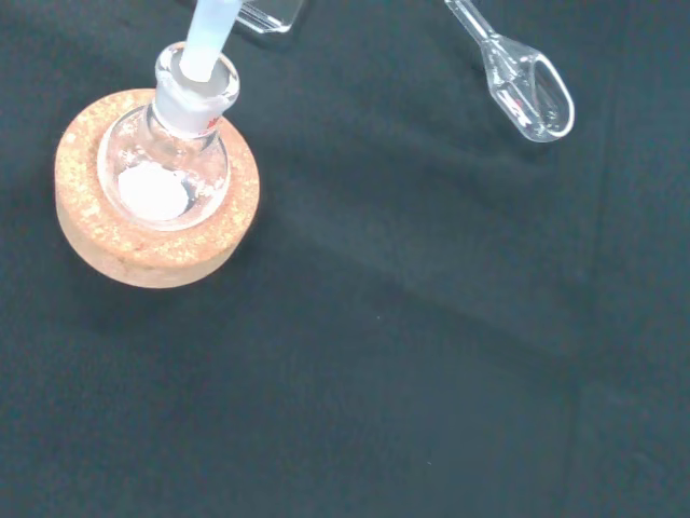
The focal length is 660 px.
Prompt: Please tell me the depth of point (374, 376) as seen from the camera. (in meters) Round it.
Response: 0.30 m

Prompt: Is point (523, 124) more in the foreground than point (87, 439)? Return a boolean.
Response: false

Prompt: What's the camera depth reading for point (451, 190)? (in meters) Round it.
Response: 0.36 m

Prompt: Estimate the distance from the camera to point (437, 326). (in meters) Round it.
Response: 0.32 m

Prompt: Find the real distance, not the image one, between point (437, 326) and point (451, 190). (in meters) Round it.
Response: 0.08 m

Prompt: What is the depth value of point (413, 173)? (in meters) Round it.
Response: 0.35 m

